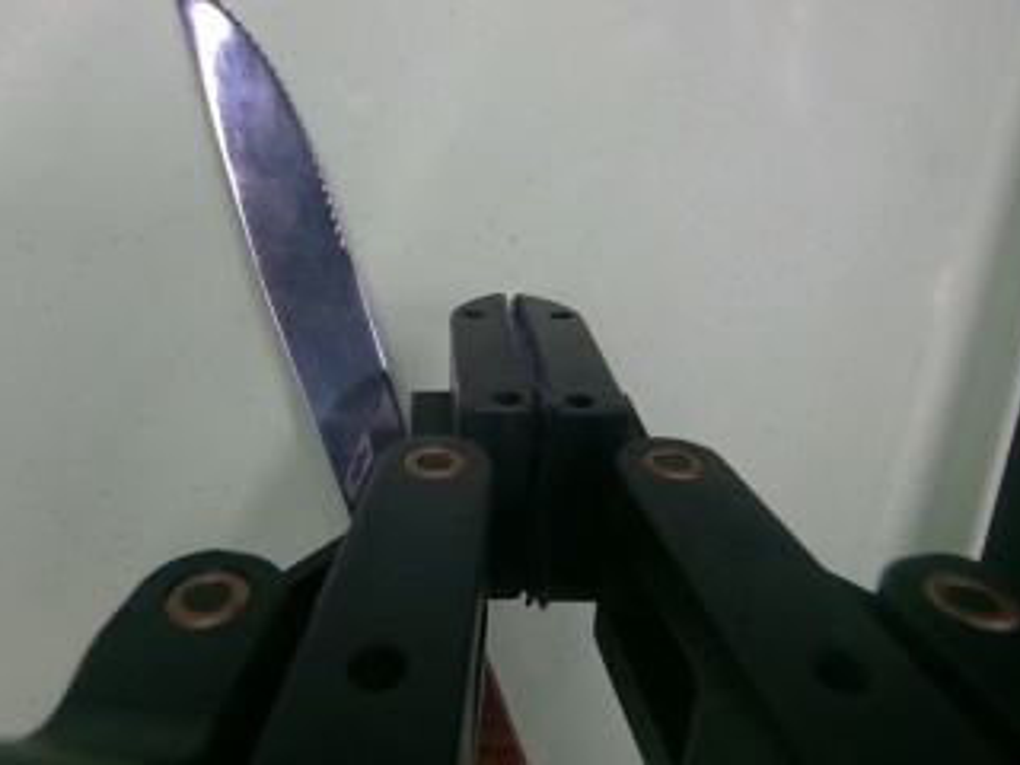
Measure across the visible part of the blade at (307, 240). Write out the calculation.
Actual span ≈ 1.6 cm
Edges: (253, 259), (340, 230)
Span in pixels = √((340 − 253)² + (259 − 230)²) = 92 px
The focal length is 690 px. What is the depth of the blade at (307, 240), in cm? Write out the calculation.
Depth = focal length × actual span / span in pixels = 690 × 1.6 / 92 = 12.0 cm
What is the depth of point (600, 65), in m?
0.137
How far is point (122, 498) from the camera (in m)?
0.108
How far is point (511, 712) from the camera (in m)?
0.118
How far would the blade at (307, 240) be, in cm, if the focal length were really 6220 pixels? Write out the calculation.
Depth = focal length × actual span / span in pixels = 6220 × 1.6 / 92 = 108.2 cm
